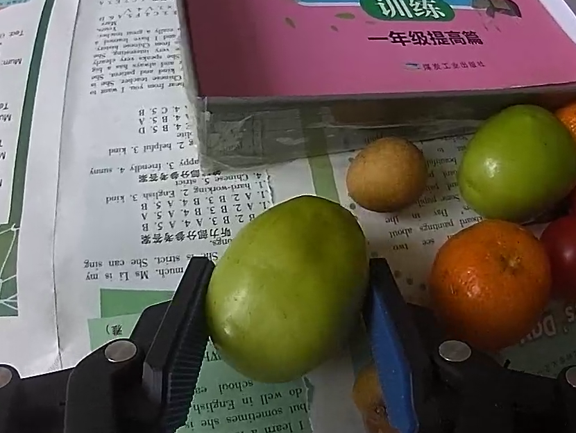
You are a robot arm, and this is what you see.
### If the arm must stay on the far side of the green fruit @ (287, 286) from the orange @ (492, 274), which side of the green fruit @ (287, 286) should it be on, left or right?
left

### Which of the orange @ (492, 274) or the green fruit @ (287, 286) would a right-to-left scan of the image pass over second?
the green fruit

